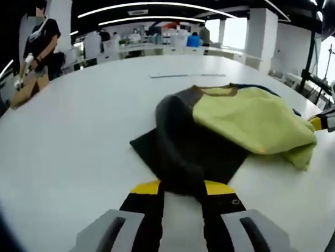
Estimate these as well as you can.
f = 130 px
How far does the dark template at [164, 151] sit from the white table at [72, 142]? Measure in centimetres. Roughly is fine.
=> 16 cm.
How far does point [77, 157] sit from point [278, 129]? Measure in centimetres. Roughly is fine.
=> 29 cm.
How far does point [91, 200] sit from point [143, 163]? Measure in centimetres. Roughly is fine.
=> 8 cm.
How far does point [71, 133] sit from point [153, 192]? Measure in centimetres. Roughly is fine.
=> 20 cm.
